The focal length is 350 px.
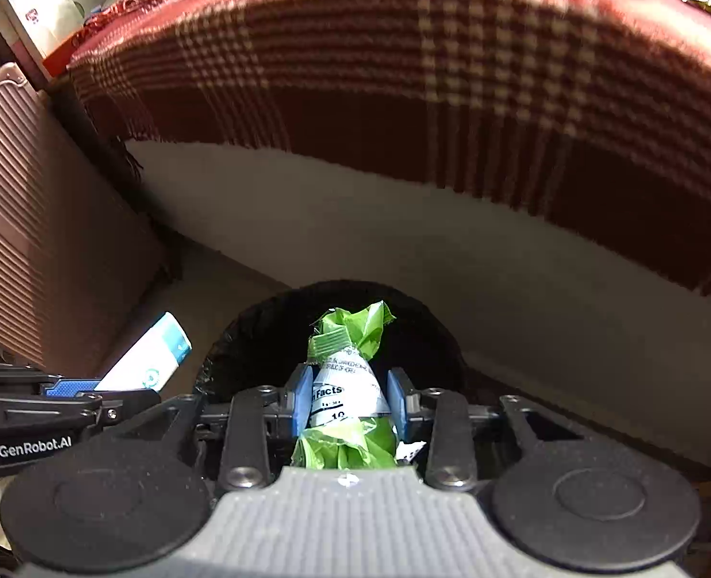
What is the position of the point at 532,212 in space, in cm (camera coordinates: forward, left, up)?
(20.8, -11.4, 4.9)

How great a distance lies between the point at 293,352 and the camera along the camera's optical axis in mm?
395

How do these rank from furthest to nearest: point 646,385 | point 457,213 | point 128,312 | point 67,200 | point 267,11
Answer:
point 128,312 > point 67,200 > point 646,385 > point 457,213 > point 267,11

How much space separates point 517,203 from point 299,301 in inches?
9.00

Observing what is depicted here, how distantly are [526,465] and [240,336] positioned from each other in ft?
1.114

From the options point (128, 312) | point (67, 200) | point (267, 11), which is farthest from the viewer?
point (128, 312)

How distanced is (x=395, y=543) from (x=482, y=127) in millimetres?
195

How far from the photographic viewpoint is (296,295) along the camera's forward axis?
0.353 m

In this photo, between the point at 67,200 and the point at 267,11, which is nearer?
the point at 267,11

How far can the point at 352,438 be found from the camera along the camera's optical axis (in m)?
0.105

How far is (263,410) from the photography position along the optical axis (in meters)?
0.090

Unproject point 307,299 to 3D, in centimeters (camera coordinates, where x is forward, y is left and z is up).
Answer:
(35.7, 4.7, -1.0)

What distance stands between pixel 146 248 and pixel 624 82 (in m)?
0.991

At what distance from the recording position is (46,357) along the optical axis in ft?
2.057

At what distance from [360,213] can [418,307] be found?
14.4 centimetres

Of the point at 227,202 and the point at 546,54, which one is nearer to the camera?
the point at 546,54

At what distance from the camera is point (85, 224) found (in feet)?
2.097

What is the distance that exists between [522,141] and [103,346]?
3.345 feet

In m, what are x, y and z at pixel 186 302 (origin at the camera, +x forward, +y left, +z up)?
(0.915, 0.466, -0.037)

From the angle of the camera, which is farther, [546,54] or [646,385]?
[646,385]

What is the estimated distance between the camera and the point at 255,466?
6.0 cm

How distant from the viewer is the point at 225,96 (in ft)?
0.835

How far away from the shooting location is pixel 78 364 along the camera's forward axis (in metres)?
0.723
